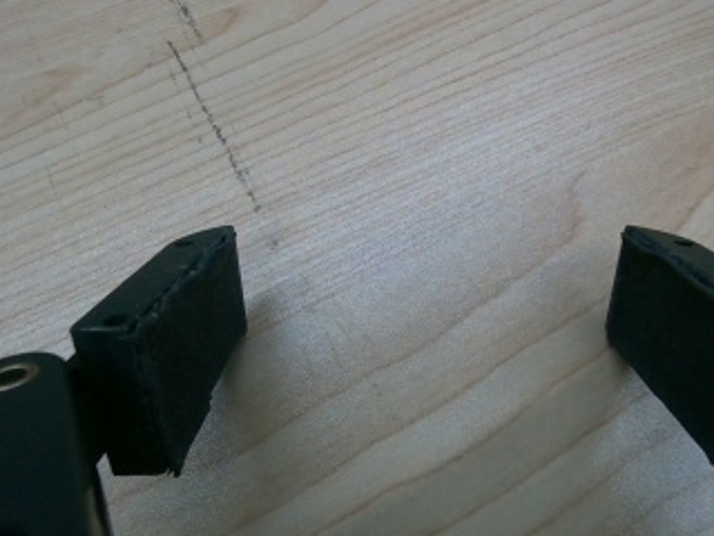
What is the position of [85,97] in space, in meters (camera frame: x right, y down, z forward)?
(-0.070, -0.045, 0.132)

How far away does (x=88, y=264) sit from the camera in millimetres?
111

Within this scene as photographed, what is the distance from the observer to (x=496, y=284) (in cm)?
10.4

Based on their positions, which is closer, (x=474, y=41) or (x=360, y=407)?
(x=360, y=407)

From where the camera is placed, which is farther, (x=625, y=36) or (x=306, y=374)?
(x=625, y=36)

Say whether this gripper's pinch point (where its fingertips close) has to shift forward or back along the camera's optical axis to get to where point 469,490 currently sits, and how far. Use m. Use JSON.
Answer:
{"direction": "back", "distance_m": 0.023}

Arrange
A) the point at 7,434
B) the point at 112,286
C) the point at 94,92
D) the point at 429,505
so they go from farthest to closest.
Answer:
the point at 94,92
the point at 112,286
the point at 429,505
the point at 7,434

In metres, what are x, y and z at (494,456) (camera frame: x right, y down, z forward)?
(0.026, 0.036, 0.089)

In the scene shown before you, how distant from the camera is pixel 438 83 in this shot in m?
0.128

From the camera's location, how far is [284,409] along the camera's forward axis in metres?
0.096

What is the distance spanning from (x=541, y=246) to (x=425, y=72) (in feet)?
0.191

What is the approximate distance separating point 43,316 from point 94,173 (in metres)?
0.036

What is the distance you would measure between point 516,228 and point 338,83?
0.061m

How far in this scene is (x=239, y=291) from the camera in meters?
0.100

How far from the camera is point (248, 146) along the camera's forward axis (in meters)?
0.123

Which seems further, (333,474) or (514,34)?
(514,34)

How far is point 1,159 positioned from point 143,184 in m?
0.037

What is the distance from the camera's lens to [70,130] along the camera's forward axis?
12.7 centimetres

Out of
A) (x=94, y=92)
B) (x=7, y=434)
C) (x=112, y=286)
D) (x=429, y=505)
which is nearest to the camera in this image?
(x=7, y=434)

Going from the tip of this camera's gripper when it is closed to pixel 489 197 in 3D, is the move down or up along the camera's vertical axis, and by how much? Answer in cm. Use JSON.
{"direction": "up", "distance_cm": 1.9}

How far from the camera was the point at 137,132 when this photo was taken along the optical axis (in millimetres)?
126

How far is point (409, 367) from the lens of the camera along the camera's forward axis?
9.8 centimetres

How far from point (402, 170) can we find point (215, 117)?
50 millimetres

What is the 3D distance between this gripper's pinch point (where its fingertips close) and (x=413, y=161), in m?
0.029

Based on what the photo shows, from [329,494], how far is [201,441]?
0.026 m

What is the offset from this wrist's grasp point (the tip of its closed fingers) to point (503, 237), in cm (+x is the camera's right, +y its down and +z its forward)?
(1.5, -0.9, -0.2)

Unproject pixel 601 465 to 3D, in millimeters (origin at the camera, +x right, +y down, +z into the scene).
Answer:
(46, 37, 88)
